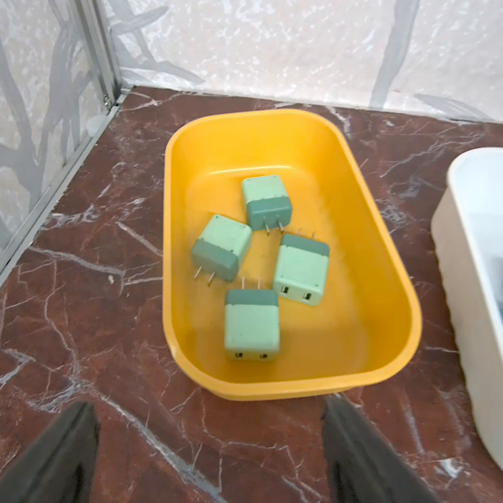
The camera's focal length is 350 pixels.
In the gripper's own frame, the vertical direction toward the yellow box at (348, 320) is down.
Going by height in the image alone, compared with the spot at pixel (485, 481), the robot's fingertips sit higher.
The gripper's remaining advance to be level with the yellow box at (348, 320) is 15 centimetres.
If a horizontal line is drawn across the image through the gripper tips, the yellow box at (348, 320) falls above it.
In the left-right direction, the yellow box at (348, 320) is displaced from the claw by 11 centimetres to the right.
